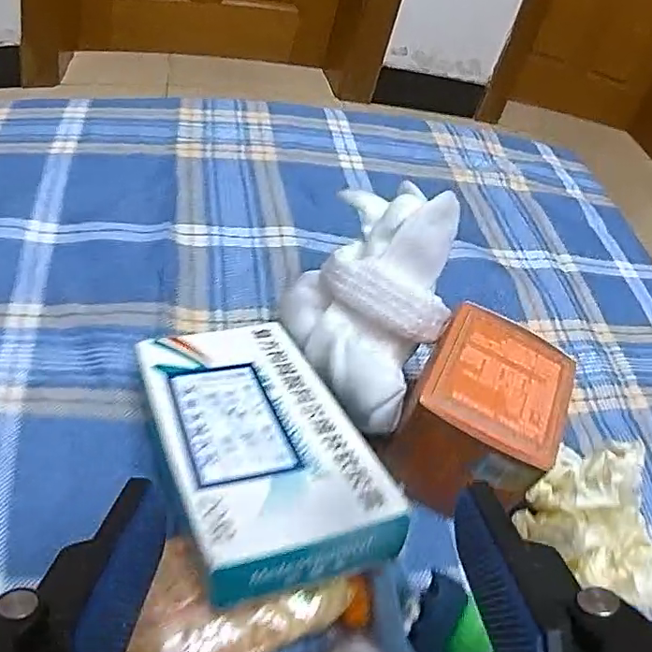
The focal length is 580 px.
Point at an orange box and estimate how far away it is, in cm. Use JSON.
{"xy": [487, 409], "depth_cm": 15.5}
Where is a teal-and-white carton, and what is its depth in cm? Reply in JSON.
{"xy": [284, 493], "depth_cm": 12.8}
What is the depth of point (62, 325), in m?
0.195
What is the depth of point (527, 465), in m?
0.148
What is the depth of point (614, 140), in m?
1.901
